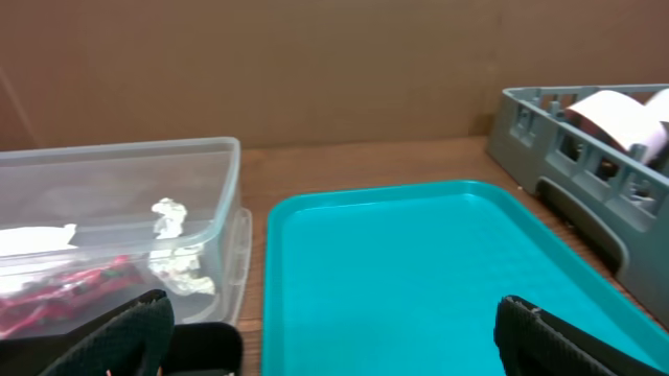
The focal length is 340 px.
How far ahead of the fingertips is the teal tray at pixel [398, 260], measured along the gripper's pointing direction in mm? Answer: 212
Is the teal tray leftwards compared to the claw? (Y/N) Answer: N.
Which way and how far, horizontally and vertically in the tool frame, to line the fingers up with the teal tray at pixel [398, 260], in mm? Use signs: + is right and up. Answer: 66, -148
